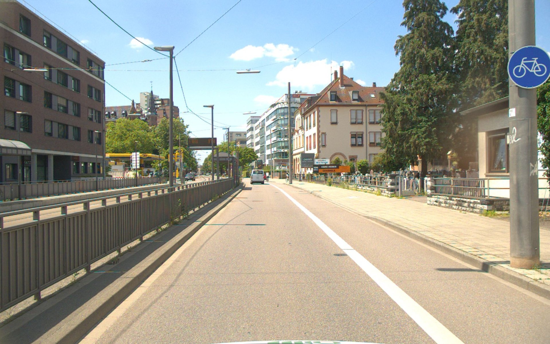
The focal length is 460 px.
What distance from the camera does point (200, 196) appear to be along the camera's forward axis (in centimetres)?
1777

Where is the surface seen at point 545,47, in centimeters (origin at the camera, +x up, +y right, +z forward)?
(169, 387, 674)

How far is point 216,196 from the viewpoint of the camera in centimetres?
2396

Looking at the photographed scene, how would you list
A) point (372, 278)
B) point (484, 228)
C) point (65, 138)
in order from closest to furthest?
1. point (372, 278)
2. point (484, 228)
3. point (65, 138)

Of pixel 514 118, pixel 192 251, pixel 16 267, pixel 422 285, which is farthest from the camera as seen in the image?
pixel 514 118

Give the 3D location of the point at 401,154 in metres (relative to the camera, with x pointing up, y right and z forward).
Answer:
(0.99, 8.50, 32.31)

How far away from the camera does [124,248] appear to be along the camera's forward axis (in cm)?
823

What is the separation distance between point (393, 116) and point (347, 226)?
20727mm

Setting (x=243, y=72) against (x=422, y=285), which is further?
(x=243, y=72)

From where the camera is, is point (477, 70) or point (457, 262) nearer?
point (457, 262)

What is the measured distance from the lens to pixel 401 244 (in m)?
9.77

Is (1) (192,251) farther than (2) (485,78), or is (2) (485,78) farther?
(2) (485,78)

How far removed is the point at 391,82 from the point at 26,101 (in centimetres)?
3587

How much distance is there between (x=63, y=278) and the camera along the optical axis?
225 inches

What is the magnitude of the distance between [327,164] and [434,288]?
55780 millimetres

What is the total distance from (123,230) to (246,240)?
9.68 ft

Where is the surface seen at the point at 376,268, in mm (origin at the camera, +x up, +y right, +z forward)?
(-1484, 1532, 7292)

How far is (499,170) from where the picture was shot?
58.3ft

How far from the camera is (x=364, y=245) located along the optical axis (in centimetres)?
964

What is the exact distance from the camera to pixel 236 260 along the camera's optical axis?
7.88 meters

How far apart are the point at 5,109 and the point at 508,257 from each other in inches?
1780

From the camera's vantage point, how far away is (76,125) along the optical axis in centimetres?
5777

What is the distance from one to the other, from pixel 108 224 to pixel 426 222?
9.00 m
